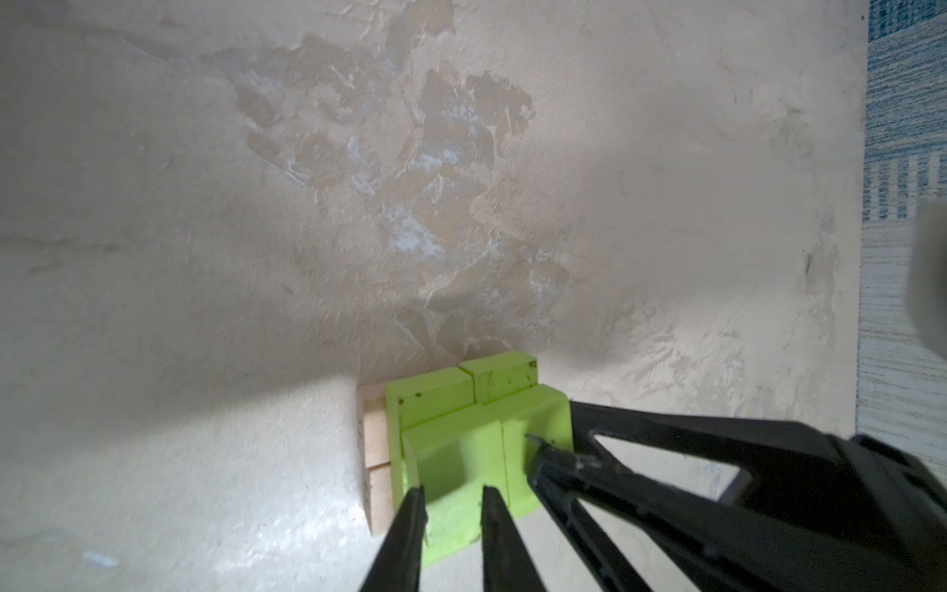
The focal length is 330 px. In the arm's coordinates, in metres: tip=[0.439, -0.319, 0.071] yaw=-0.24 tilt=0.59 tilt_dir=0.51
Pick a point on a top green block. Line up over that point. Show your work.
Top green block: pixel (456, 457)
Spot straight below the gripper: (440, 462)
Offset right in the image ≈ 0.005 m
Offset up in the image ≈ 0.000 m
Image right, in the arm's axes = (cos(yaw), sin(yaw)) = (cos(-0.24), sin(-0.24)) = (0.971, -0.238)
Image up, in the arm's axes = (-sin(yaw), cos(yaw)) = (0.238, 0.971)
Move = offset right × image right + offset up × image up = 0.005 × (0.971, -0.238) + 0.000 × (0.238, 0.971) = (0.005, -0.001) m
New position = tip + move = (0.439, -0.319) + (0.005, -0.001) = (0.444, -0.320) m
Length of the move = √(0.005² + (-0.001)²) = 0.005 m
Already lined up (within 0.02 m)? 0.005 < 0.02, so yes
